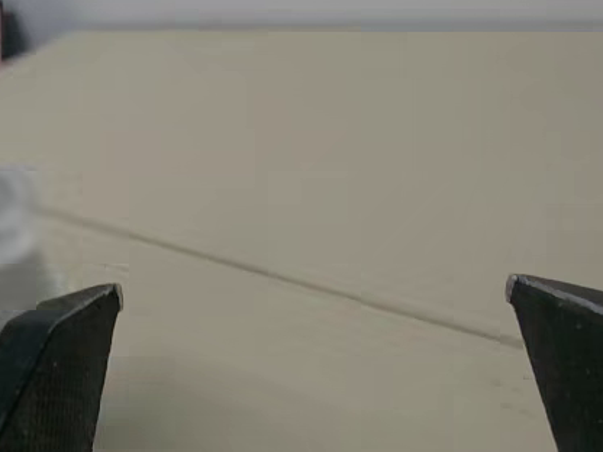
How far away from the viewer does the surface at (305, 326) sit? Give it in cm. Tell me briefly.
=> It's about 27.8 centimetres away.
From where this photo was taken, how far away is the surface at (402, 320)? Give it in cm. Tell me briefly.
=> Looks like 27.4 centimetres.
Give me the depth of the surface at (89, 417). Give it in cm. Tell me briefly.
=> About 8.3 centimetres.
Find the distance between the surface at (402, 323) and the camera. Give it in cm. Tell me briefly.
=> The camera is 27.3 centimetres from the surface at (402, 323).
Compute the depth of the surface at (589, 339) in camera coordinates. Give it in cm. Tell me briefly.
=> About 7.9 centimetres from the camera.
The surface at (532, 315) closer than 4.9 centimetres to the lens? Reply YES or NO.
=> NO
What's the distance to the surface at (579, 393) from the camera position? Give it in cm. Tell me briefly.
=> Depth: 8.1 centimetres.
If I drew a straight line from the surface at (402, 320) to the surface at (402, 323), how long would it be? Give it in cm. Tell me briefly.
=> 0.2 centimetres or so.
